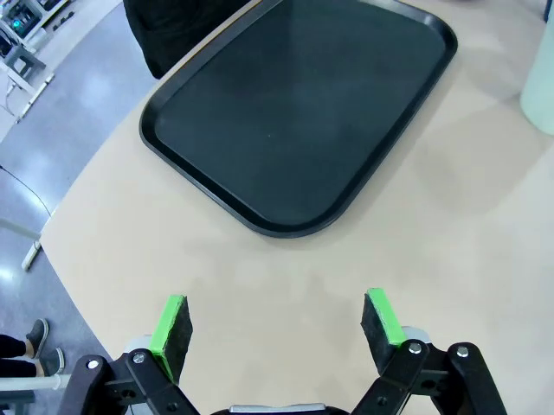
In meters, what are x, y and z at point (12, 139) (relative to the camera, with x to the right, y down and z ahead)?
(-2.352, -0.652, 2.007)

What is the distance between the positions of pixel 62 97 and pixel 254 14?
2.401m

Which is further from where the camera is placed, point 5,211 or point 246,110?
point 5,211

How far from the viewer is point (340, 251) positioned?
0.818 feet

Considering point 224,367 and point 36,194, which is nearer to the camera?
point 224,367

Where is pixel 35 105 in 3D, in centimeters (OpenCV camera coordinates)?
(-214.7, -96.1, 207.2)

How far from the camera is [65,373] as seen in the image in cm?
116.1

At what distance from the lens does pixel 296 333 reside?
0.234m

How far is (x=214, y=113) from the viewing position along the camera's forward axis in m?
0.324

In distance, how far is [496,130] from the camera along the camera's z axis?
253mm

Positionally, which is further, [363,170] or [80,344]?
[80,344]

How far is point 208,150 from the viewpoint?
0.307 m

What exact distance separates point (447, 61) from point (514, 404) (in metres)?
0.341

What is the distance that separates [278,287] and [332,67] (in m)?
0.238

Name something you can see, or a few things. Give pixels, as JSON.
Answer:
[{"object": "tumbler", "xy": [541, 78]}]

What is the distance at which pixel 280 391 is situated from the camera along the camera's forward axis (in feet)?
0.720

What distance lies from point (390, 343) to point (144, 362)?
8.2 centimetres

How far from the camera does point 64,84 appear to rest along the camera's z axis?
2.035 meters
